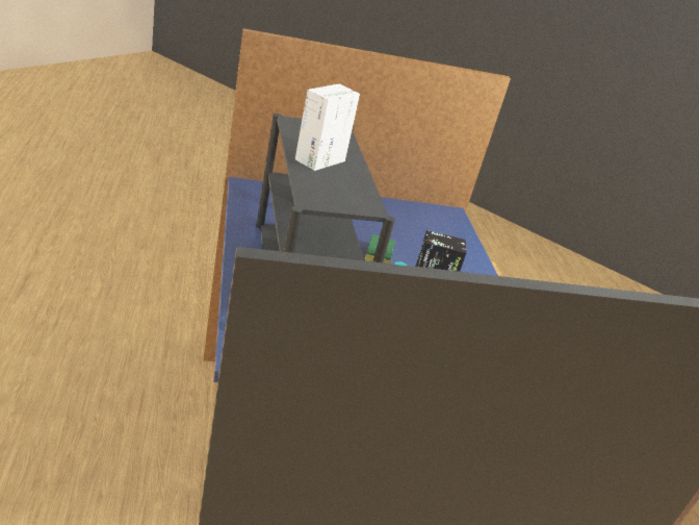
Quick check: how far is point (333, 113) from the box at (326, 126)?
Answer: Roughly 0.03 m
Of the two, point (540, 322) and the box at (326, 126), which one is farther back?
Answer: The box at (326, 126)
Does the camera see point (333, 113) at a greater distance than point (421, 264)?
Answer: Nope
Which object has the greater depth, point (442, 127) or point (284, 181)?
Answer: Point (442, 127)
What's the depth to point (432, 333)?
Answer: Roughly 0.81 m
